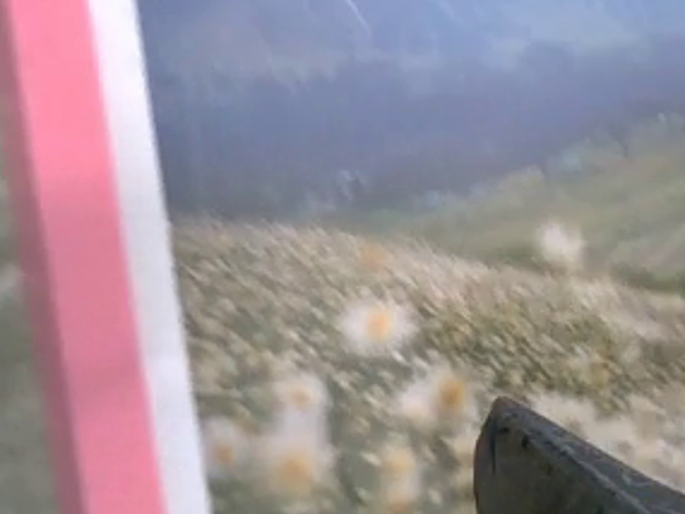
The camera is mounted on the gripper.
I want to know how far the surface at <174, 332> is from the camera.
10.5in

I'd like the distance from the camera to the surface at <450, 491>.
12.7in

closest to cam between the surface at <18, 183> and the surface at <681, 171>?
the surface at <18, 183>

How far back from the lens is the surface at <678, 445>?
15.1in

